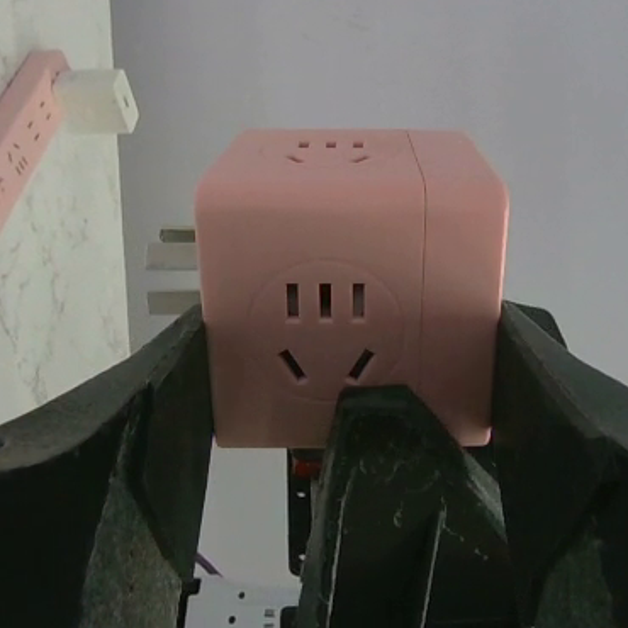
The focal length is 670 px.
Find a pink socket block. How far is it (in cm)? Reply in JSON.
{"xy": [350, 245], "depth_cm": 12.1}
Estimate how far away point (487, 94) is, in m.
0.810
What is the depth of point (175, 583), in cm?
10.8
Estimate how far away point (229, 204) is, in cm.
11.9
